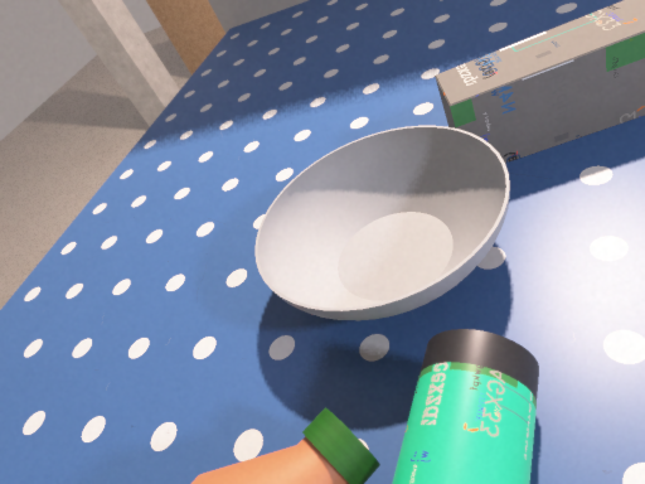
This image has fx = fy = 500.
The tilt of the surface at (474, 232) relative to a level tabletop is 38°.
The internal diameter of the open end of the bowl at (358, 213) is 14cm.
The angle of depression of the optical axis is 38°.
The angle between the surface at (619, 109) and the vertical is 0°.
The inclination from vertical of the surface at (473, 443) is 70°.
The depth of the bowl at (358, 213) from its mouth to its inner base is 4cm.
